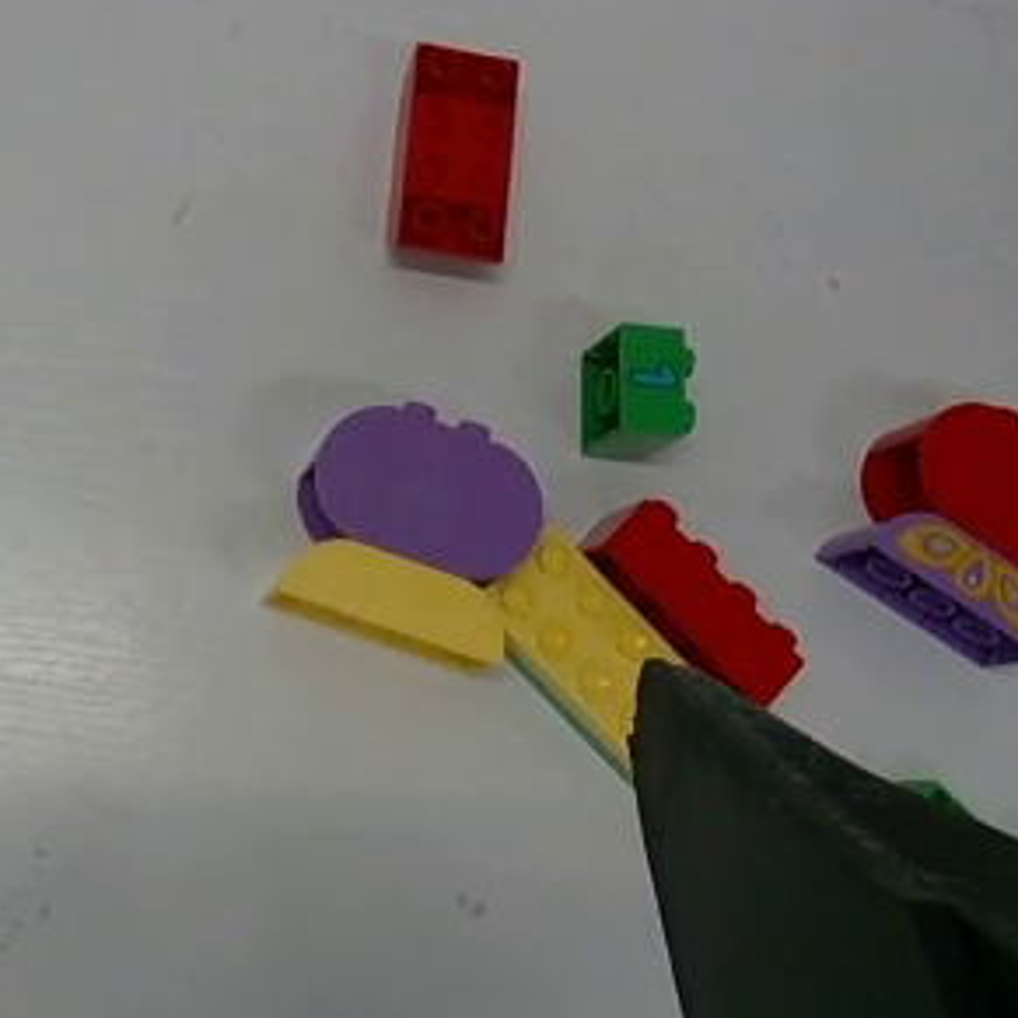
1. To make the purple round lego @ x=414, y=484's bounding box enclose the yellow lego @ x=582, y=641 as well, do you extend it on the right or left side?
a) left
b) right
b) right
2. If the items were numbered upward starting from the bottom of the picture, which of the yellow lego @ x=582, y=641 or the purple round lego @ x=414, y=484 gets the smaller number?
a) the purple round lego
b) the yellow lego
b) the yellow lego
3. With x set to the yellow lego @ x=582, y=641's center column, would img[:, :x] contain the purple brick @ x=925, y=568's center?
a) no
b) yes
a) no
4. If image x increased to the left instead, would the x of the purple brick @ x=925, y=568 minus the x of the small green brick @ x=638, y=411 be positive or negative?
a) negative
b) positive
a) negative
5. For an arm entering from the left edge of the camera's view, which of the small green brick @ x=638, y=411 or the purple round lego @ x=414, y=484 is first in line?
a) the small green brick
b) the purple round lego
b) the purple round lego
